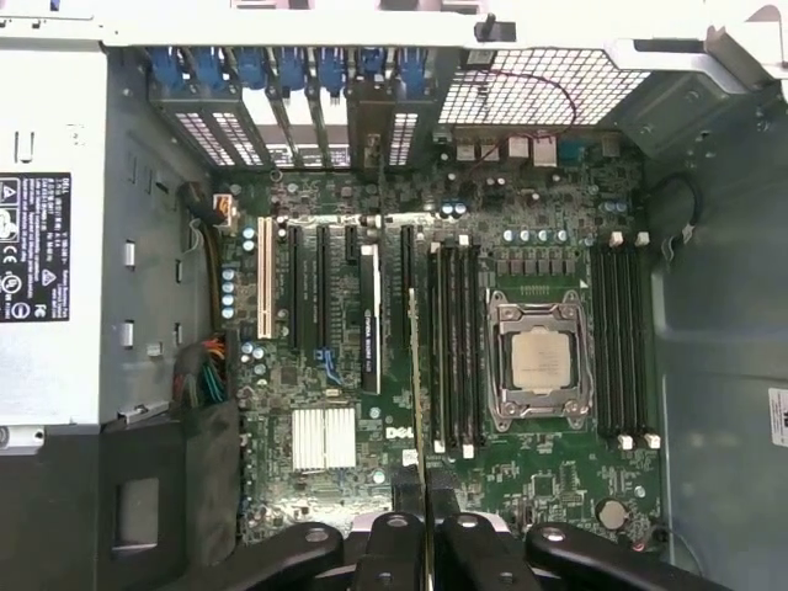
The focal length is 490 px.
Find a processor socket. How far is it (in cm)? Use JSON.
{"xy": [537, 341], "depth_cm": 35.6}
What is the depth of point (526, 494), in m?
0.356
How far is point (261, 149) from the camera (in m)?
0.322
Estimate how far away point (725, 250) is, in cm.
29.9
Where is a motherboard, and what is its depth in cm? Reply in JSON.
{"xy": [441, 325], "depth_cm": 35.8}
